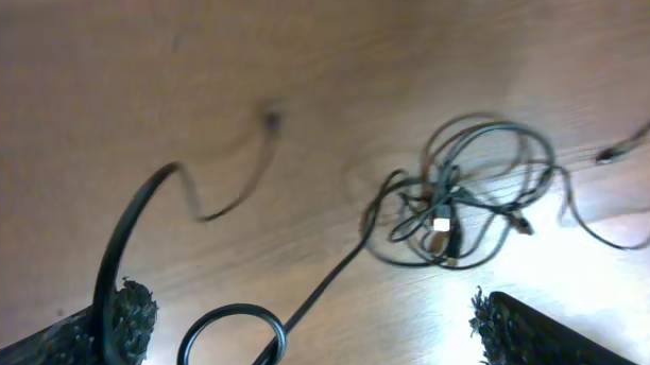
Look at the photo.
[request] Can you tell how far the spot at (358, 223) is from the camera?
(A) 15.5 cm
(B) 23.3 cm
(C) 52.6 cm
(D) 35.1 cm
[reply] (D) 35.1 cm
[request] Camera-to-spot at (335, 176) range?
(A) 15.7 cm
(B) 33.8 cm
(C) 23.0 cm
(D) 10.7 cm
[reply] (B) 33.8 cm
[request] What depth would a depth sensor at the camera report for the spot at (545, 298)?
(A) 67.2 cm
(B) 41.0 cm
[reply] (B) 41.0 cm
[request] For the spot at (170, 257) and the spot at (505, 192), which is farther from the camera?
(A) the spot at (170, 257)
(B) the spot at (505, 192)
[reply] (B) the spot at (505, 192)
